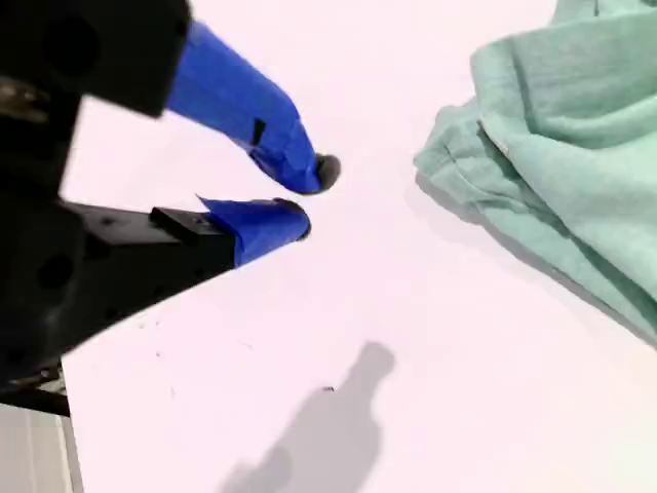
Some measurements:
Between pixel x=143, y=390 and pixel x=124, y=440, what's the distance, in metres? 0.026 metres
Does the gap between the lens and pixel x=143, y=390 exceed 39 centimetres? no
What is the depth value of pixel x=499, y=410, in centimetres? 12.3 centimetres
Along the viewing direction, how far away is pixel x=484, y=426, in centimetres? 12.3 centimetres
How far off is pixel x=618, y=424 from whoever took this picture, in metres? 0.107 metres
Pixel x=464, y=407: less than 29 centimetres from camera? yes
